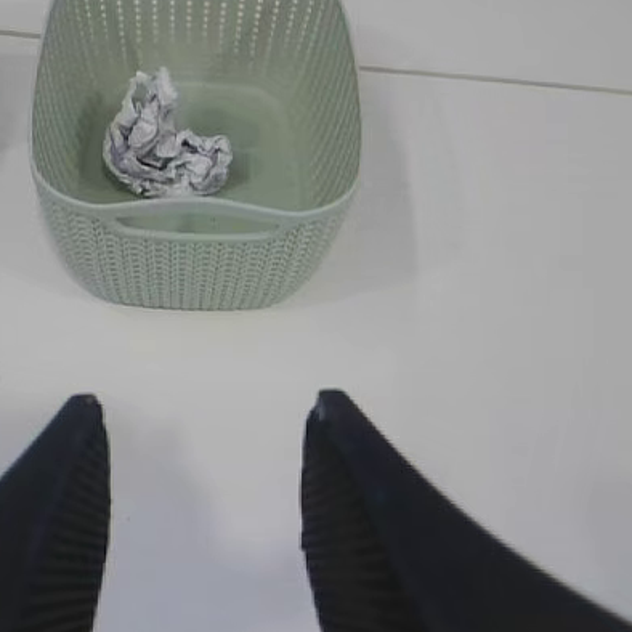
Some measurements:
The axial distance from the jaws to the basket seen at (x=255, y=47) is 0.403 meters.
